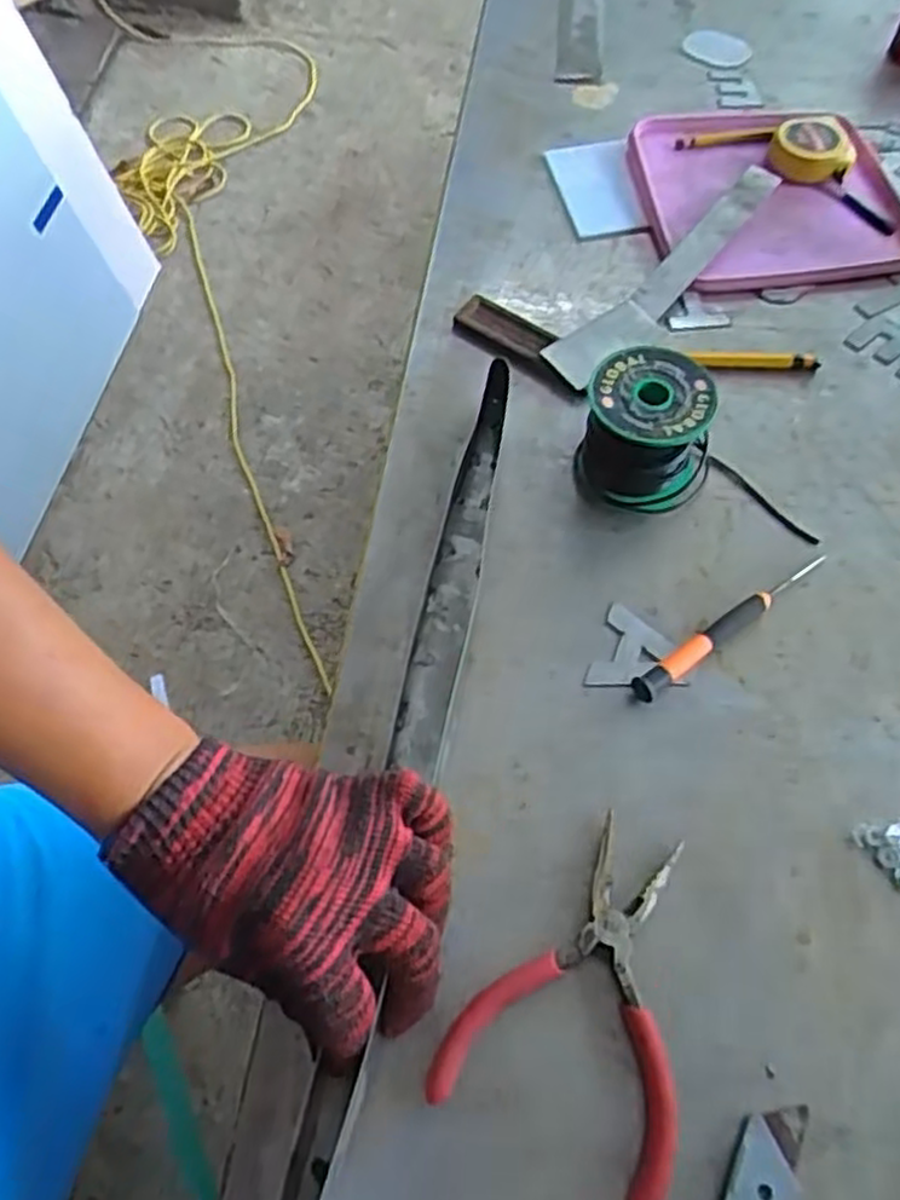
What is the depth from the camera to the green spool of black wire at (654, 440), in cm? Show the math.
Edge pixels: (646, 346), (646, 514)
True span across the view ≈ 9.8 cm
Span in the image = 514 - 346 = 168 px
Focal length ≈ 850 px
Depth = focal length · true span / span in the image = 850 · 9.8 / 168 = 49.6 cm
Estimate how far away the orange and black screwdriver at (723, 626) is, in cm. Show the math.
Edge pixels: (634, 697), (825, 556)
True span across the view ≈ 13.0 cm
Span in the image = √((825 - 634)² + (697 - 556)²) = 237 px
Depth = focal length · true span / span in the image = 850 · 13.0 / 237 = 46.6 cm
